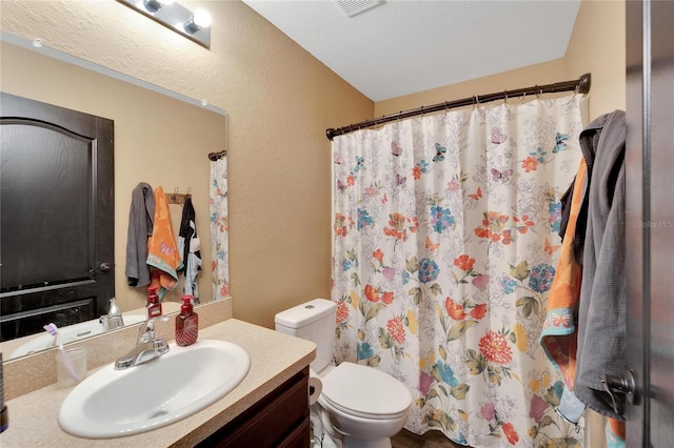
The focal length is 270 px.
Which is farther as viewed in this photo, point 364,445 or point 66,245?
point 364,445

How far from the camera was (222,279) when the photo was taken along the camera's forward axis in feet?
4.25

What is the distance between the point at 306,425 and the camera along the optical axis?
966 millimetres

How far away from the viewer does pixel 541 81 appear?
1875 mm

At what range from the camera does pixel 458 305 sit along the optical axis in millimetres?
1486

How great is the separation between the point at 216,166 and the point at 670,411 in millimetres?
1478

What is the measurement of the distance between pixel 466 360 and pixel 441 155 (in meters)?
1.15

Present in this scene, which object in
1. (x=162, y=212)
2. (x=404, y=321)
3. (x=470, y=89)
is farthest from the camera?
(x=470, y=89)

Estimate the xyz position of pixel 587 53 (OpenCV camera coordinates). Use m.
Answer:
(1.18, -0.81, 1.28)

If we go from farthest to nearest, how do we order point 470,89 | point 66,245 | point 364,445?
1. point 470,89
2. point 364,445
3. point 66,245

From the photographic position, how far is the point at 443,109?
1.57 meters

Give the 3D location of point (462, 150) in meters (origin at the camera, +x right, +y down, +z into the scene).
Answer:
(0.69, -0.40, 1.49)

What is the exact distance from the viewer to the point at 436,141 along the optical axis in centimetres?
155

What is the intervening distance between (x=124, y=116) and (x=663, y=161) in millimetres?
1432

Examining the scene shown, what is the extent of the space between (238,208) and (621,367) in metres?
1.43

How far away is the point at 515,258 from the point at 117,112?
1815mm

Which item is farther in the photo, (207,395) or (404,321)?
(404,321)

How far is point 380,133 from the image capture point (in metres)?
1.73

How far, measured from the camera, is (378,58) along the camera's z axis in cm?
183

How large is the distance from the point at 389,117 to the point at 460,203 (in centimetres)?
68

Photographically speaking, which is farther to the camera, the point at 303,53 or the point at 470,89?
the point at 470,89

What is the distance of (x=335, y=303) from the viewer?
1767 millimetres

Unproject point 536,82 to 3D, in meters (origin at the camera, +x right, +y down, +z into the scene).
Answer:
(1.39, -0.99, 1.89)
